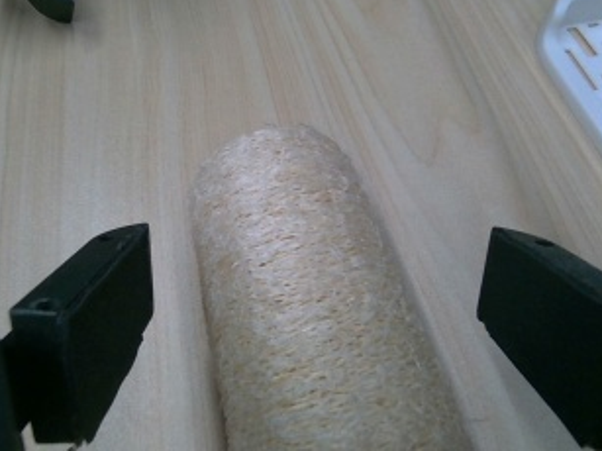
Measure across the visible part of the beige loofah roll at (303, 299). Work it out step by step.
Actual size ≈ 4.4 cm
Edges: (208, 316), (401, 282)
Apparent size = √((401 − 208)² + (316 − 282)²) = 196 px
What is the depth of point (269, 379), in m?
0.079
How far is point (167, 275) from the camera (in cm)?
13.7
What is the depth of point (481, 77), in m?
0.168
